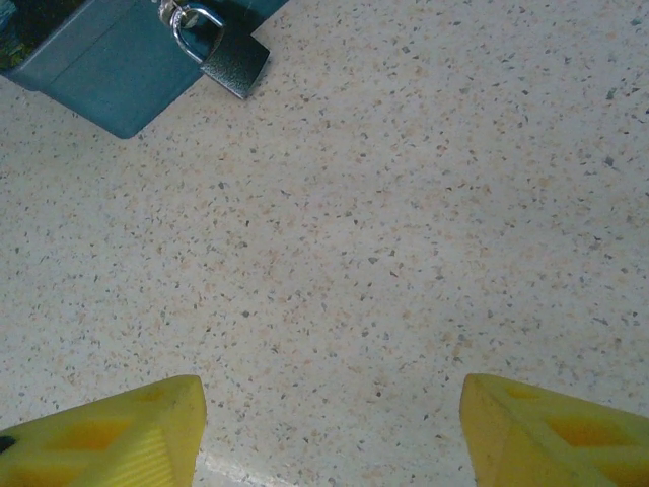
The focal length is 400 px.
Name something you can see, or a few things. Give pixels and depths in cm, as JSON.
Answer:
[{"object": "padlock", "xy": [230, 58], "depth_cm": 21.3}]

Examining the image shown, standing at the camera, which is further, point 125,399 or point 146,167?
point 146,167

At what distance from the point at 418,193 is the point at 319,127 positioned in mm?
66

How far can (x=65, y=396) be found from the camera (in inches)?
8.94

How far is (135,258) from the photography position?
0.232 m

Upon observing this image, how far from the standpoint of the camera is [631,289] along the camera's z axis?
0.518 ft

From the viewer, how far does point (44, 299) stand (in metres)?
0.246

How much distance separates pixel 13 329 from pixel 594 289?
32.2 centimetres

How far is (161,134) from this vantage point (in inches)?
9.66

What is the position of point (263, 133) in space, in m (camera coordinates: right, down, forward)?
(-0.035, -0.064, 0.224)

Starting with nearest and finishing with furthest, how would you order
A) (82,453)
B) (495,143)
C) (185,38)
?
(82,453) < (495,143) < (185,38)

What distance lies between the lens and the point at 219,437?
0.195 meters

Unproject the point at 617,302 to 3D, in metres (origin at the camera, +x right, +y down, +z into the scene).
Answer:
(0.117, 0.022, 0.158)

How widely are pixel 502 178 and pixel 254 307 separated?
0.135 meters

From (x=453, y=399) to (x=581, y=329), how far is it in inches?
2.33

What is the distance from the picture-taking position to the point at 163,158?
0.241 metres

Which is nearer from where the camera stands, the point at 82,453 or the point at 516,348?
the point at 82,453

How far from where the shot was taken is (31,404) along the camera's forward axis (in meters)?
0.233
